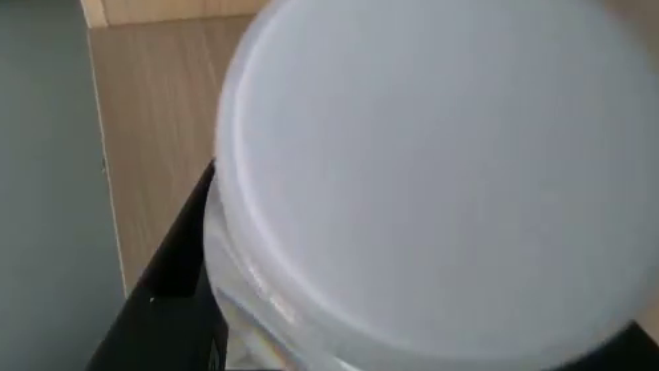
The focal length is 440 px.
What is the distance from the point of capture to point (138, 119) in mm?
480

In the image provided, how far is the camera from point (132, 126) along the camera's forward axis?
47.4 cm

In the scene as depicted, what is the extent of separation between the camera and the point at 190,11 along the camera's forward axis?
0.555 metres

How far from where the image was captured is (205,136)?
49.4 cm

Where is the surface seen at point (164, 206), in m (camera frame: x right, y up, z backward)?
(-0.172, -0.022, -0.440)

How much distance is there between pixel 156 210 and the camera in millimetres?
435

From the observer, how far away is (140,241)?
0.413 m

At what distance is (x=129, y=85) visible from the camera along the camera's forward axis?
19.62 inches

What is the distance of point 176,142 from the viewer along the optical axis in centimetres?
48.0

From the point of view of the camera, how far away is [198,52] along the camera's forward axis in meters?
0.550

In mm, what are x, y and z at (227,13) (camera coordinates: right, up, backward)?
(-140, 236, -583)

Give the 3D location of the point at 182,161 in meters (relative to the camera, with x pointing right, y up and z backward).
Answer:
(-0.163, 0.027, -0.470)
